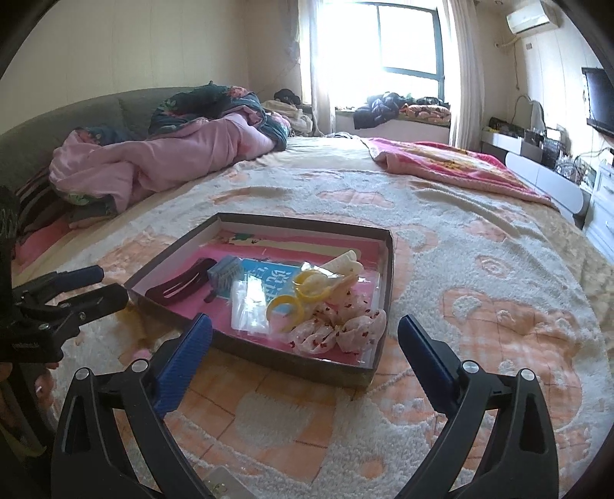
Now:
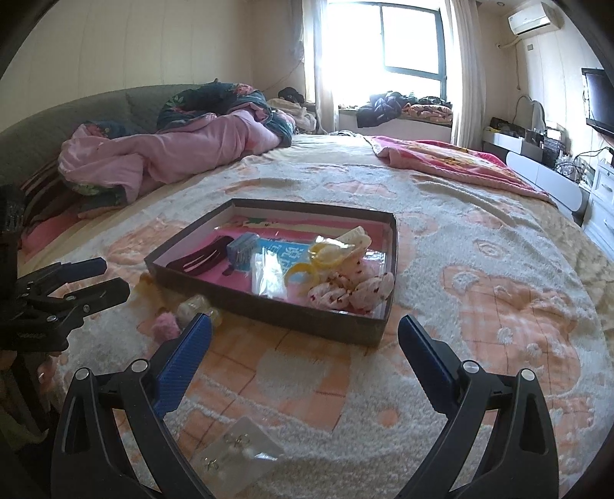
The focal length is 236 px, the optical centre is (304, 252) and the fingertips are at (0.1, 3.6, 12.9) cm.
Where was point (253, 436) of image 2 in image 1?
[230, 485]
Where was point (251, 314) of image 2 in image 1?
[231, 350]
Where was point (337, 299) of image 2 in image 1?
[321, 342]
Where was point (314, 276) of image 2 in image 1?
[298, 310]
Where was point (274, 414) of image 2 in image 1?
[252, 463]
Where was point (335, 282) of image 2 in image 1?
[321, 318]
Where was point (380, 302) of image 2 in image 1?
[369, 347]
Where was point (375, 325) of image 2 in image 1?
[363, 373]
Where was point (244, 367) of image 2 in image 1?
[223, 410]
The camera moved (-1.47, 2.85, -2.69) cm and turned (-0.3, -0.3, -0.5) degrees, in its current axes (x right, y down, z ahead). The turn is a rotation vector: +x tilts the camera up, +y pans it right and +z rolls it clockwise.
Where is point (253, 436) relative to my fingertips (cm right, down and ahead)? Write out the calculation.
In image 1: (230, 485)
Lens distortion: too large to triangulate
Depth ~ 11.2 cm
Right of the camera ~ -3.2 cm
Down from the camera ~ 11.6 cm
From the fingertips = (right, down, depth) - fingertips = (-3.2, 11.6, 11.2) - (0.1, 3.6, 12.9) = (-3.3, 8.0, -1.7) cm
Would closing now pinch that exact spot? no
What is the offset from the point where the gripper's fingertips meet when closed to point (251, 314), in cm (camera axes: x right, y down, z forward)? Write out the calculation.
In image 1: (231, 350)
Lens distortion: too large to triangulate
Depth ~ 22.2 cm
Right of the camera ~ -5.2 cm
Down from the camera ~ 6.2 cm
From the fingertips = (right, down, depth) - fingertips = (-5.2, 6.2, 22.2) - (0.1, 3.6, 12.9) = (-5.3, 2.6, 9.3) cm
Would closing now pinch that exact spot? no
